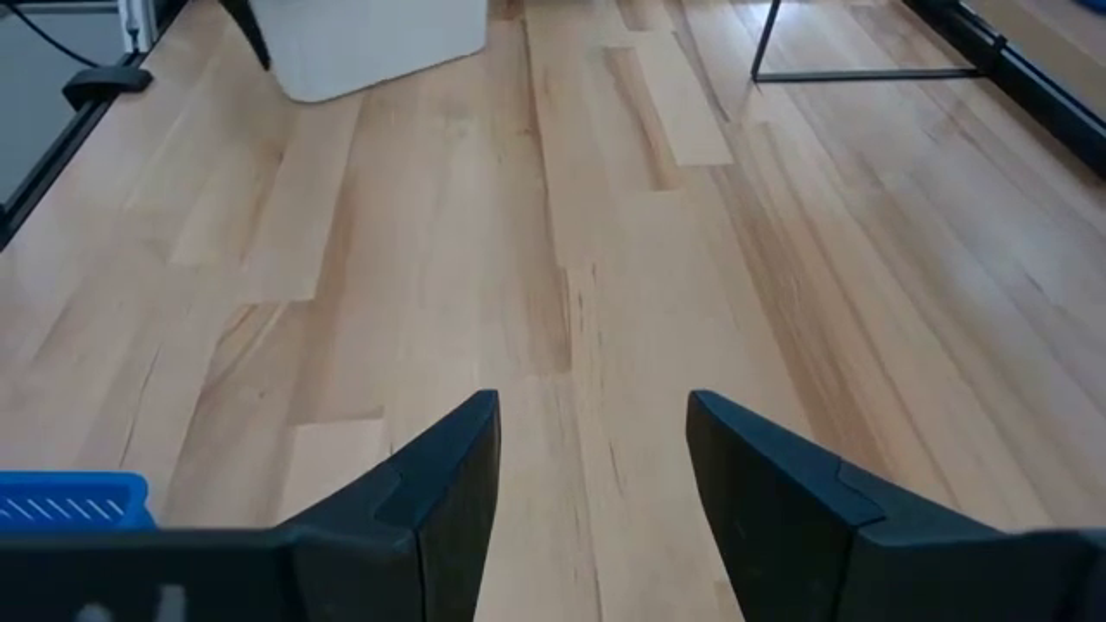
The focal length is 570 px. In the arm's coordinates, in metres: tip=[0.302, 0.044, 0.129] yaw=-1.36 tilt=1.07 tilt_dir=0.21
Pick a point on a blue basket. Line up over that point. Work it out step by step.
Blue basket: at (52, 501)
Where the gripper would land: (578, 606)
Gap right in the picture ≈ -0.184 m
Gap up in the picture ≈ 0.020 m
Picture right, in the arm's axes = (cos(yaw), sin(yaw)) = (cos(-1.36), sin(-1.36)) = (0.209, -0.978)
Picture up, in the arm's axes = (-sin(yaw), cos(yaw)) = (0.978, 0.209)
Move = gap right · picture right + gap up · picture up = -0.184 · (0.209, -0.978) + 0.020 · (0.978, 0.209) = (-0.019, 0.184) m
Target = tip + move = (0.302, 0.044) + (-0.019, 0.184) = (0.283, 0.228) m
Distance to move = √((-0.019)² + 0.184²) = 0.185 m
Lined up already (within 0.02 m)? 0.185 ≥ 0.02, so no
